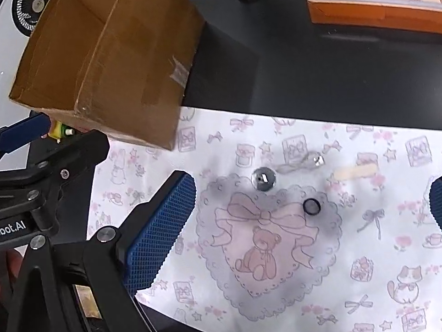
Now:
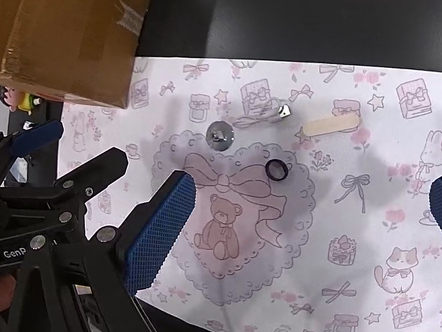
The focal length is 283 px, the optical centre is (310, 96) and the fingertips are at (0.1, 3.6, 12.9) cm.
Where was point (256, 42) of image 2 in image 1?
[294, 104]
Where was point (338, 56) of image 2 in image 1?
[360, 118]
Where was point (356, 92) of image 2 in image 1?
[374, 147]
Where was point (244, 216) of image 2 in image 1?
[282, 244]
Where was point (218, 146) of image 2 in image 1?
[262, 187]
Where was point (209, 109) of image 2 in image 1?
[254, 157]
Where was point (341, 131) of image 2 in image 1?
[362, 177]
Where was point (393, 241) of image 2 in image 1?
[402, 261]
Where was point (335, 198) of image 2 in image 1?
[358, 228]
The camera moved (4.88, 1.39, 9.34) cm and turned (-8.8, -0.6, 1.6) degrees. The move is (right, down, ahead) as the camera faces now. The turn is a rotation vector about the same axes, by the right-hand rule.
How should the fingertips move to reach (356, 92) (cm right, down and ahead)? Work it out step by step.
Match in image 1: (374, 147)
Lens distortion: too large to triangulate
Estimated depth ≈ 32.8 cm
Right of the camera = (x - centre x) × depth / focal length = (356 - 310) × 32.8 / 283 = 5.3 cm
Down from the camera = (y - centre y) × depth / focal length = (92 - 96) × 32.8 / 283 = -0.5 cm
Offset = (right, down, depth) - fingertips = (5.3, -0.5, 32.8) - (0.1, 3.6, 12.9) = (5.2, -4.1, 19.9) cm
Between the fingers? no
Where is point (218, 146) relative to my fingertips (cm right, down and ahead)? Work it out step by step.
Match in image 1: (262, 187)
Lens distortion: small
Corrected for the turn = (262, 187) rotated by (8.8, 0.6, -1.6) degrees = (269, 142)
Disparity in x = 269 - 218 = 51 px
Pixels from centre = 269 - 310 = -41 px
Depth = (focal length × move right - pixels from centre × move ahead) / disparity = (283 × 4.88 - (-41) × 9.34) / 51 = (1381.04 - (-382.94)) / 51 = 1763.98 / 51 = 34.6 cm
Right of the camera ≈ -11.9 cm
Down from the camera ≈ 6.4 cm
Offset = (right, down, depth) - fingertips = (-11.9, 6.4, 34.6) - (0.1, 3.6, 12.9) = (-12.0, 2.8, 21.7) cm
Between the fingers? no
